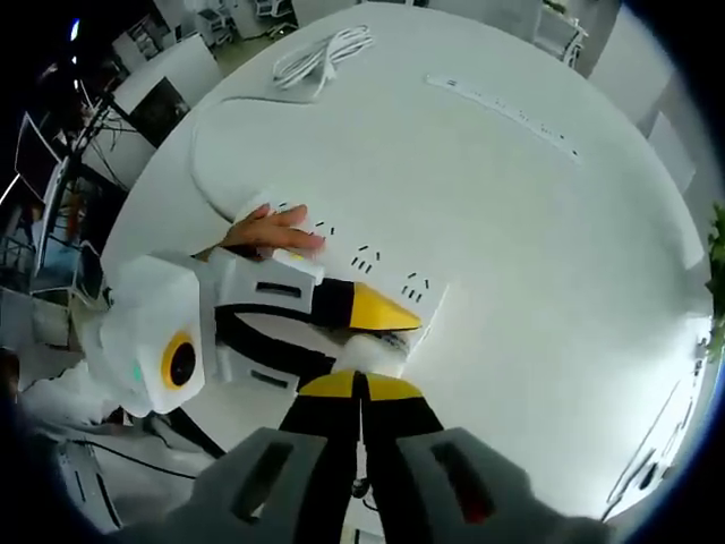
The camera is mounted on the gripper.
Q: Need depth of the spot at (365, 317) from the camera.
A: 0.135m.
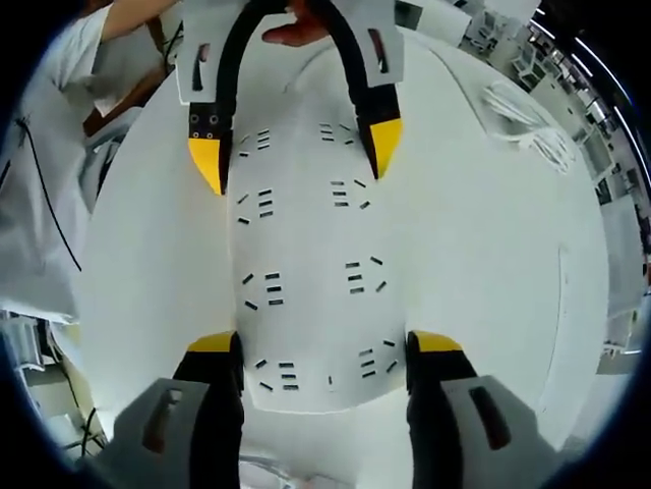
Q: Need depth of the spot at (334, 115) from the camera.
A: 0.135m.
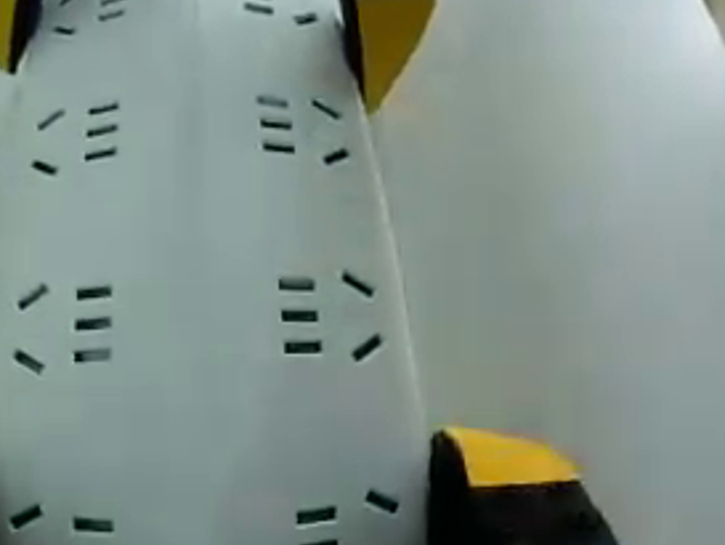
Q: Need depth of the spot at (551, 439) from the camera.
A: 0.144m.
